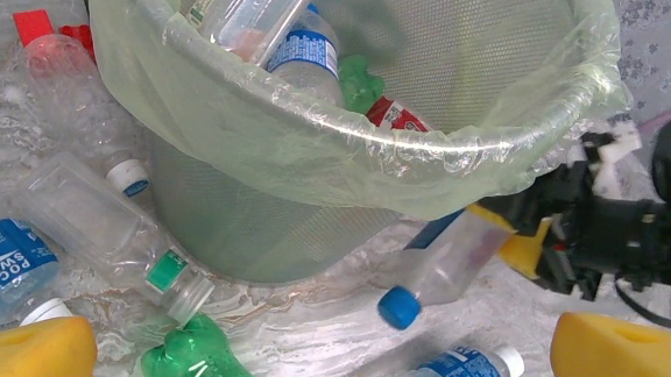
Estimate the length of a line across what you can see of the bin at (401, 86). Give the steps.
True span ~ 25.7 cm
Edges: (107, 86), (621, 86)
Apparent span = 621 - 107 = 514 px
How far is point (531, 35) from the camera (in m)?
0.284
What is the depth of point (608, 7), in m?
0.237
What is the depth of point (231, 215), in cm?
27.8
